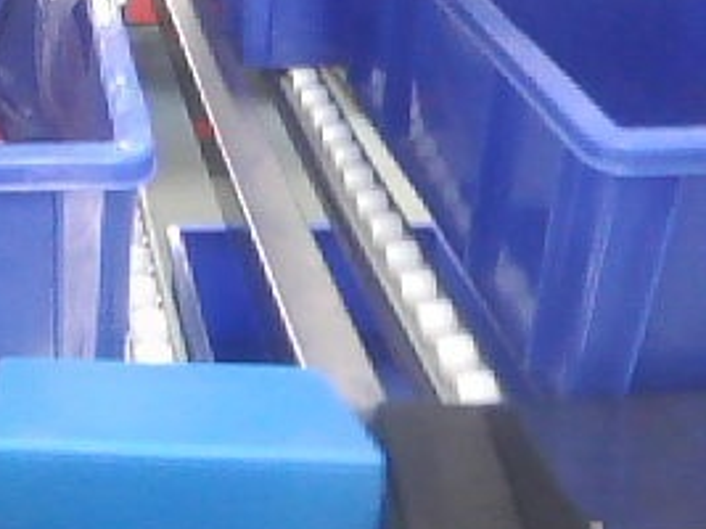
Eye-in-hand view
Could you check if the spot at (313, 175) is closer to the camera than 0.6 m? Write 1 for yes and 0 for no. 0
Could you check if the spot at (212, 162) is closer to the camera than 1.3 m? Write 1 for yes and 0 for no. 1
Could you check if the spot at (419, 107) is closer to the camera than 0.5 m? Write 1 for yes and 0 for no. 0
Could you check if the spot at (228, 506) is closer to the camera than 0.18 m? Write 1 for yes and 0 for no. 1
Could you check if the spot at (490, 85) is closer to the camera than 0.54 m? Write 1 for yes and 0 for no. 0
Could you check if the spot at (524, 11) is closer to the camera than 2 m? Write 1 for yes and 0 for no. 1
